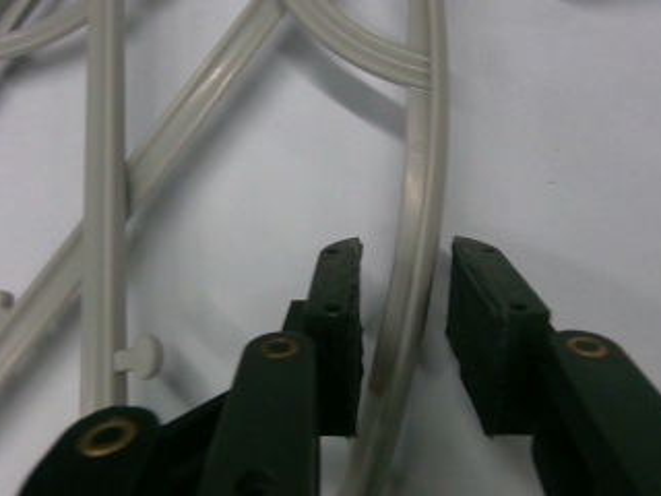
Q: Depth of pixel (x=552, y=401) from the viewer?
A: Roughly 2.4in.
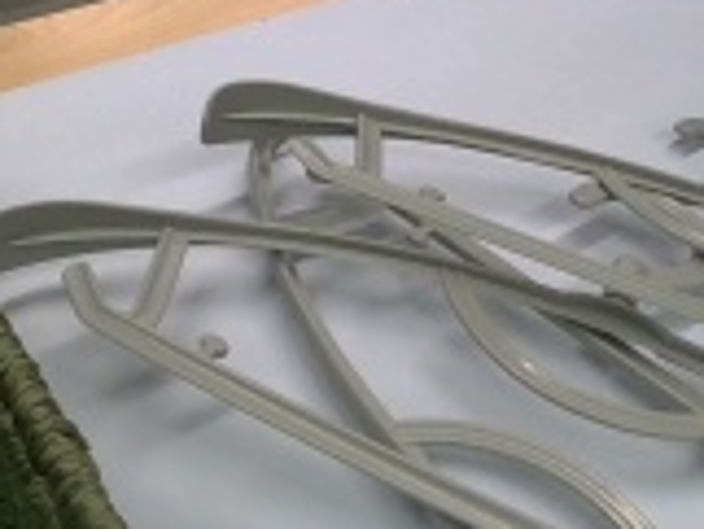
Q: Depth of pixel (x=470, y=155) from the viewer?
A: Roughly 17.5in.
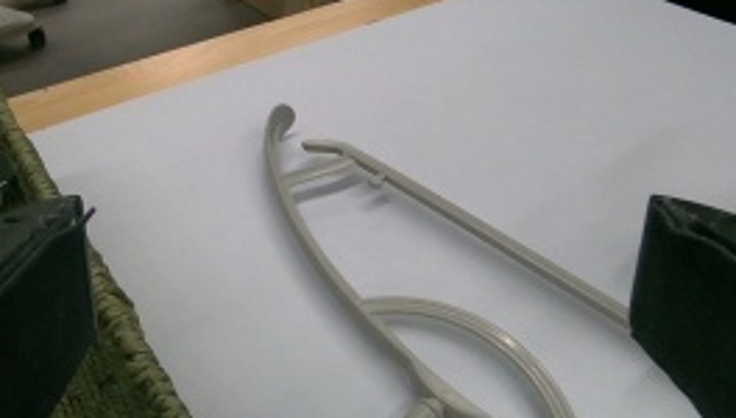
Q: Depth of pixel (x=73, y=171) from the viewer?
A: Roughly 14.7in.
